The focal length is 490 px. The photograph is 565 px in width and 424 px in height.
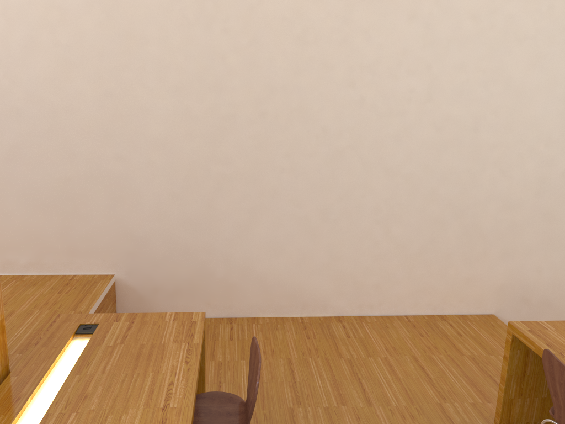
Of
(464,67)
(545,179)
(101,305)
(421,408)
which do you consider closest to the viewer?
(421,408)

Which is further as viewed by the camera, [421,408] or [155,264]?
[155,264]

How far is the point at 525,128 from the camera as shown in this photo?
153 inches

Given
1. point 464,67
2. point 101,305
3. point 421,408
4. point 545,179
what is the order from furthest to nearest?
point 545,179, point 464,67, point 101,305, point 421,408

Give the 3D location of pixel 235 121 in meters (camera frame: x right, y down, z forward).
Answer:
(-0.35, -0.67, 3.65)

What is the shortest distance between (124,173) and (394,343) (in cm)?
238

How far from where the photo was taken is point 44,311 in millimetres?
3116

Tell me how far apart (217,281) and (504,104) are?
265 centimetres

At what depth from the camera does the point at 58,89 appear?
3.48m

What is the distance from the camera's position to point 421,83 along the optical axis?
3726mm

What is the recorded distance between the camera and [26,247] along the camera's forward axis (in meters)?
3.70

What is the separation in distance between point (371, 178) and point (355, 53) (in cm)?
95

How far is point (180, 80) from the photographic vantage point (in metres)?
3.55

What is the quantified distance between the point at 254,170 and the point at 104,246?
4.25ft

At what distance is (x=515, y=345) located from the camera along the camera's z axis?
2.62 m

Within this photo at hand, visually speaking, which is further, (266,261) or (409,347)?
(266,261)

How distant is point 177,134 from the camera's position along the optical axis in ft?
11.9

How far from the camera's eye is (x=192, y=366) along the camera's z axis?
6.84 feet

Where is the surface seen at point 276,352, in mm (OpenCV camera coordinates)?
(-41, 989, 3447)

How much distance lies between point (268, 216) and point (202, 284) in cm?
76

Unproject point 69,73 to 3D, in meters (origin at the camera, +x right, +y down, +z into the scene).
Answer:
(-1.51, -0.98, 3.46)

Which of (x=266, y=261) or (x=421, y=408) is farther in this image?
(x=266, y=261)

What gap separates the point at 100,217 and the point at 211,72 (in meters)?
1.37
